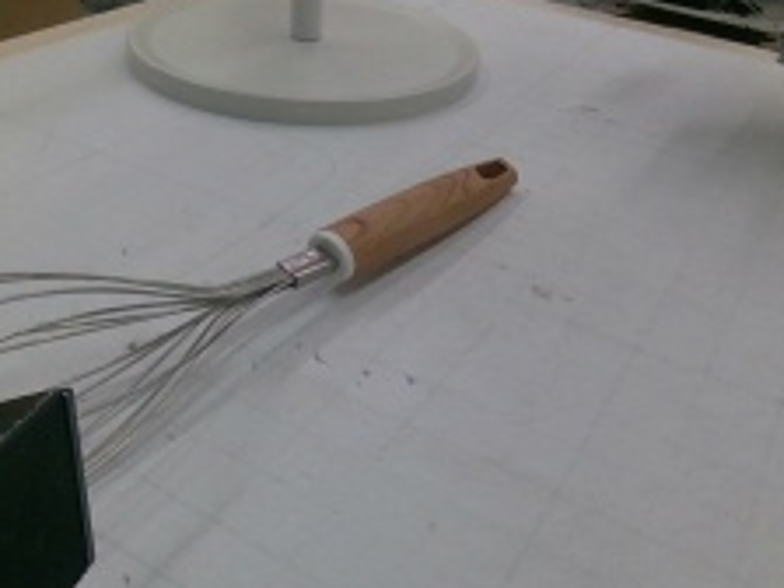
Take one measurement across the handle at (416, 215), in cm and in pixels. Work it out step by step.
Actual size ≈ 2.3 cm
Edge pixels: (404, 189), (430, 242)
Apparent size = √((430 − 404)² + (242 − 189)²) = 59 px
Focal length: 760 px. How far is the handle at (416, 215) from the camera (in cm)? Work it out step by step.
Depth = focal length × actual size / apparent size = 760 × 2.3 / 59 = 29.6 cm
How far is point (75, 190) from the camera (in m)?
0.319
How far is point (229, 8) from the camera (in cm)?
49.1
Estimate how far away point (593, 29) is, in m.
0.557
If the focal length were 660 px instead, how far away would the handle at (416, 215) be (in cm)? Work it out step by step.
Depth = focal length × actual size / apparent size = 660 × 2.3 / 59 = 25.7 cm
